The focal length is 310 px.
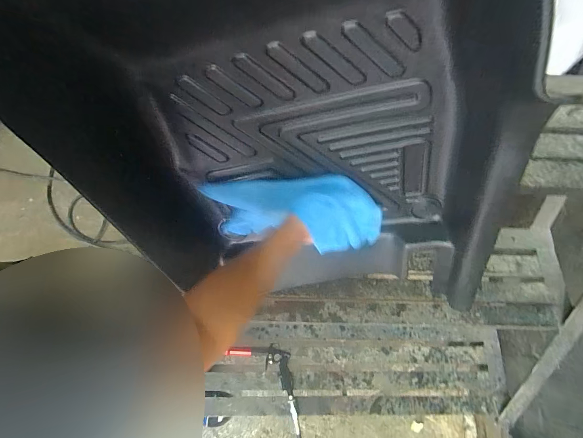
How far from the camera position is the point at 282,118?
0.485 meters

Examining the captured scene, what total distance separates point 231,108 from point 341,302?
513 mm

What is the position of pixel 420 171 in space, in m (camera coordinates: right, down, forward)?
(0.228, -0.083, 0.547)

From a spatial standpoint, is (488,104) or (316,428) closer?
(488,104)

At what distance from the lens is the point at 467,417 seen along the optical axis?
3.783ft

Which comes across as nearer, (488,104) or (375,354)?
(488,104)

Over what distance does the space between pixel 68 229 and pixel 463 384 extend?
62.38 inches

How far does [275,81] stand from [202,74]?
0.343 ft

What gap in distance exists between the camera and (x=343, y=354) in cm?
98.1

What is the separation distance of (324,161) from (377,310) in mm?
412

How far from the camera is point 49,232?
1.295m

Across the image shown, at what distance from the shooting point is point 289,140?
1.677 ft

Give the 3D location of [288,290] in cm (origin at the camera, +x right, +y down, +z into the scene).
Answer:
(-0.7, 17.8, 77.5)

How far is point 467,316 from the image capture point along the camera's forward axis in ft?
2.474

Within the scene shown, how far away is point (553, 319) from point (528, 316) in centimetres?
5.1

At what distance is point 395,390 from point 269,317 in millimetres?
520

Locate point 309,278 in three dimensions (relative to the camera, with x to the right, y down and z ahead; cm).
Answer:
(4.3, 14.0, 73.5)

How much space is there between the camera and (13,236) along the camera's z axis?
1273 mm

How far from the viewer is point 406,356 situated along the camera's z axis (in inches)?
38.72

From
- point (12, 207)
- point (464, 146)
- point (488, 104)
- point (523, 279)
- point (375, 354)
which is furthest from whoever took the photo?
point (12, 207)

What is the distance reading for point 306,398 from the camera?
0.922 m

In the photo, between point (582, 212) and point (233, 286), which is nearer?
point (233, 286)

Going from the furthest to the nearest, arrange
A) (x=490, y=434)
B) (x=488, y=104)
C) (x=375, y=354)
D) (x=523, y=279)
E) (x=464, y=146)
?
(x=490, y=434) → (x=375, y=354) → (x=523, y=279) → (x=464, y=146) → (x=488, y=104)
